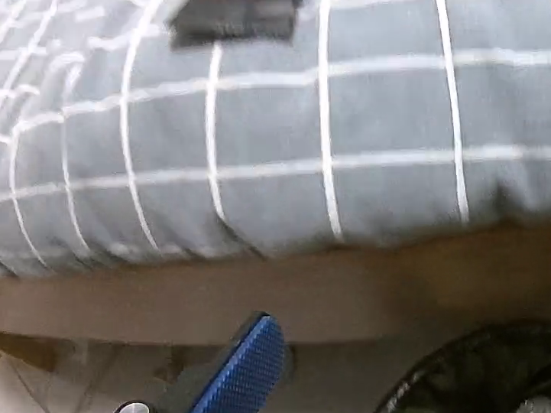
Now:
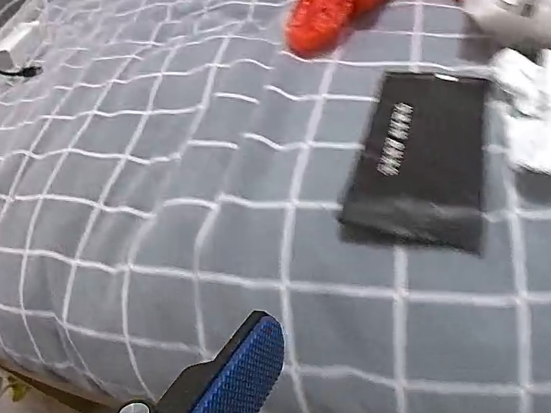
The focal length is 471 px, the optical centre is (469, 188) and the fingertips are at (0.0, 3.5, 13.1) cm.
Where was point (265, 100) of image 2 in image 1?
out of view
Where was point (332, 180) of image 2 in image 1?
[175, 8]
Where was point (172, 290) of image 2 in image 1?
[46, 135]
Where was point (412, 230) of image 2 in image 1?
[227, 23]
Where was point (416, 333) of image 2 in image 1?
[224, 116]
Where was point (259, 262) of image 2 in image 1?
[108, 85]
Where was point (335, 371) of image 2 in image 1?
[164, 175]
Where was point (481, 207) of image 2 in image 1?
[297, 4]
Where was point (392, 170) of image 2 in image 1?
out of view
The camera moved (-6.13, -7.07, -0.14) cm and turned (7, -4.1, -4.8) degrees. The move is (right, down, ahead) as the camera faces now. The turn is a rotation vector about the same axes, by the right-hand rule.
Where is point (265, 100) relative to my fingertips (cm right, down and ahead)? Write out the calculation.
In image 1: out of view, so can't triangulate
Depth by eye ≈ 23.8 cm
Right of the camera ≈ -11.2 cm
Down from the camera ≈ -4.8 cm
From the fingertips = (right, down, depth) - fingertips = (-11.2, -4.8, 23.8) - (0.0, 3.5, 13.1) = (-11.2, -8.3, 10.7) cm
Would closing now pinch that exact spot? no
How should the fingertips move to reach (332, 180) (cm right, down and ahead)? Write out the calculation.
In image 1: (175, 8)
Lens distortion: too large to triangulate
Depth by eye ≈ 20.7 cm
Right of the camera ≈ -6.2 cm
Down from the camera ≈ -0.4 cm
From the fingertips = (right, down, depth) - fingertips = (-6.2, -0.4, 20.7) - (0.0, 3.5, 13.1) = (-6.2, -3.9, 7.6) cm
Would closing now pinch that exact spot? no
